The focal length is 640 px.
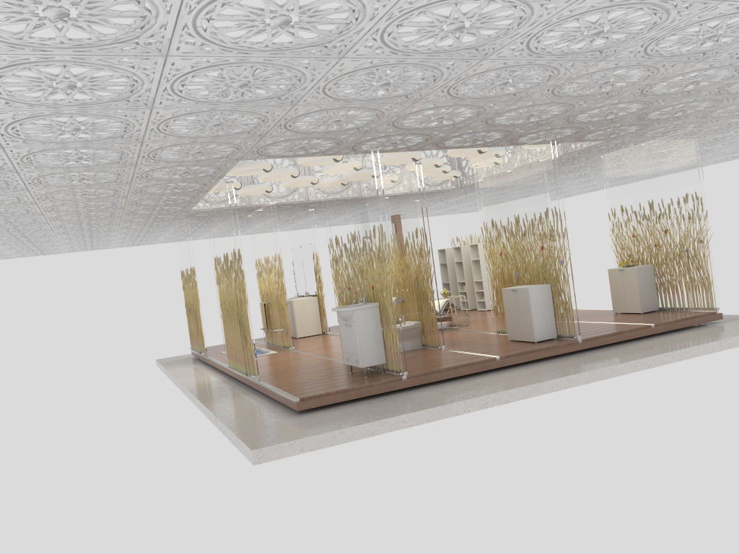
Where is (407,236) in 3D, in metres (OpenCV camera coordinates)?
(0.55, -0.58, 9.27)

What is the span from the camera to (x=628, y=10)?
14.7 ft

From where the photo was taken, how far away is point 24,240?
13.7m

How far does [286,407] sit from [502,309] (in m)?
3.87

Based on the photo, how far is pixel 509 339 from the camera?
28.8 ft

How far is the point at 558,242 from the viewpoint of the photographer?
8.18m

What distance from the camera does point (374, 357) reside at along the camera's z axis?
737cm

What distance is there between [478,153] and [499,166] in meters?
2.25

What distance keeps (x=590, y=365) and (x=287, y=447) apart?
11.9 feet

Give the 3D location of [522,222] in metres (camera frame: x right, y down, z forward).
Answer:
(2.11, -0.75, 8.79)

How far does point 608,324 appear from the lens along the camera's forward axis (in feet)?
30.1

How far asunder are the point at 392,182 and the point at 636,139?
14.3 feet

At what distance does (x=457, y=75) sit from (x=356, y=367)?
408 cm

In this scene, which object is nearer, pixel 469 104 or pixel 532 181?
pixel 469 104

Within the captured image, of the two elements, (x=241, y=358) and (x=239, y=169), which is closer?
(x=241, y=358)

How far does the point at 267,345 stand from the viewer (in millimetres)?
12644

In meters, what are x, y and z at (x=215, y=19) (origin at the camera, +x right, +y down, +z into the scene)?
(-0.90, -1.50, 3.73)

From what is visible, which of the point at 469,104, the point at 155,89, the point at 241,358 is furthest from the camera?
the point at 241,358

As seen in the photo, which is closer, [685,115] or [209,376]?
[685,115]

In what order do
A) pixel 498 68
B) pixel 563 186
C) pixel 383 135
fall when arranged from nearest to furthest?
pixel 498 68, pixel 383 135, pixel 563 186

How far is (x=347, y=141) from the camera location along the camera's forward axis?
7.74 metres

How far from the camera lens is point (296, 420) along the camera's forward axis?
6380 mm

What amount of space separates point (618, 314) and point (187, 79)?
7.92 m
